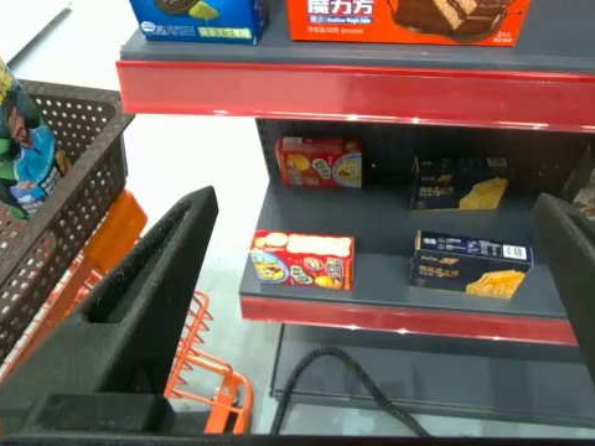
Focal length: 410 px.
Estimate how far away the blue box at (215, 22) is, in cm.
30.8
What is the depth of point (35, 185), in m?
0.35
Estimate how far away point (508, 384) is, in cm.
95.0
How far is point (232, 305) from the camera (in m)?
1.11
